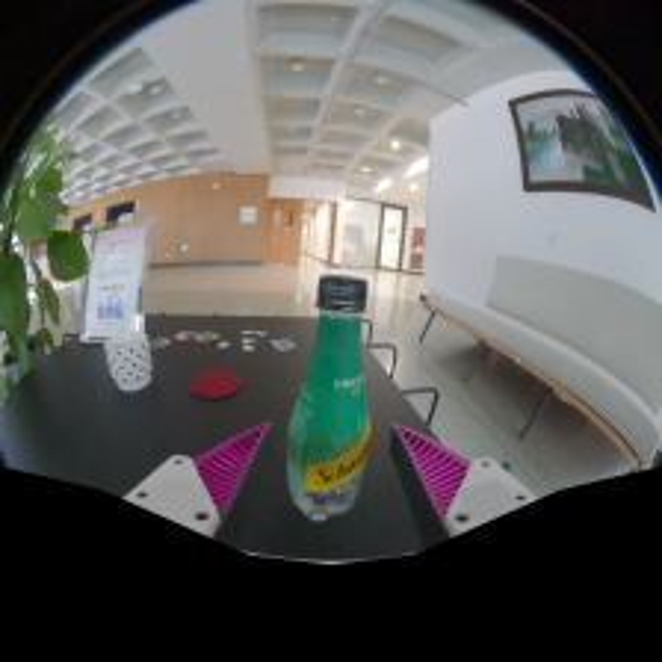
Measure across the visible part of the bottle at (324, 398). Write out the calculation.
Actual size ≈ 4.2 cm
Edge pixels: (299, 398), (364, 398)
Size in the image = 364 − 299 = 65 px
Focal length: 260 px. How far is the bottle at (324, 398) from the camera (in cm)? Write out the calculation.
Depth = focal length × actual size ÷ size in the image = 260 × 4.2 ÷ 65 = 16.8 cm
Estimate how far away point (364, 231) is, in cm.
655.6
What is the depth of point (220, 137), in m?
3.506
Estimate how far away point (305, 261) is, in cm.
692.1
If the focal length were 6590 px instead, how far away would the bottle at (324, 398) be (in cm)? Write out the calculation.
Depth = focal length × actual size ÷ size in the image = 6590 × 4.2 ÷ 65 = 425.8 cm
